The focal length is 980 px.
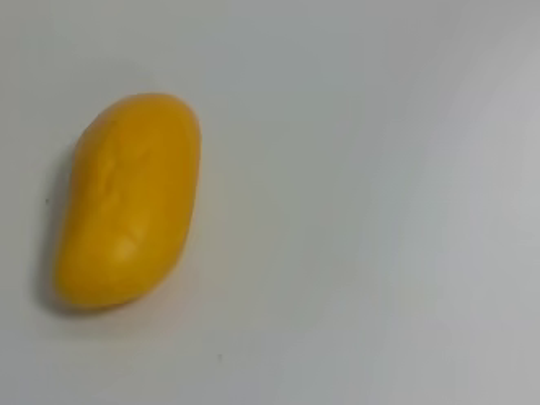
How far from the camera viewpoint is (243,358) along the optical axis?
1.403 ft

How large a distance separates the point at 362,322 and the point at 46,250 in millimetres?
150

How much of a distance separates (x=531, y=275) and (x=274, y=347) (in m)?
0.129

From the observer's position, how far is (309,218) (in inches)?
18.98

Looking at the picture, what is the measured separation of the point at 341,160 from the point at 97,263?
0.153 m

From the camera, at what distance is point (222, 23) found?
0.571 m

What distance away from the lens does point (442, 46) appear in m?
0.570

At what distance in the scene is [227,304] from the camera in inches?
17.53

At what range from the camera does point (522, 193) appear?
0.502 metres

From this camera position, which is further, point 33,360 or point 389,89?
point 389,89

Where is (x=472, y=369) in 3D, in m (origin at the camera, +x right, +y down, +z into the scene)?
(0.088, 0.073, 0.433)

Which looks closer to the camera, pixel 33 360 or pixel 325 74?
pixel 33 360

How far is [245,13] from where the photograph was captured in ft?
1.897

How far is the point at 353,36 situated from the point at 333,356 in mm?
215

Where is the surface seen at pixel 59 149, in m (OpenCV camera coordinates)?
(-0.107, -0.027, 0.497)

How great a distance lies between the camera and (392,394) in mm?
422

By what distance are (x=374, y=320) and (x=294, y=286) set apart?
0.130 feet

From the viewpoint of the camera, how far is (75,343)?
0.425 m

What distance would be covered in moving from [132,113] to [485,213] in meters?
0.180

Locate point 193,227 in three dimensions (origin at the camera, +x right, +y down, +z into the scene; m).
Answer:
(-0.037, 0.012, 0.473)
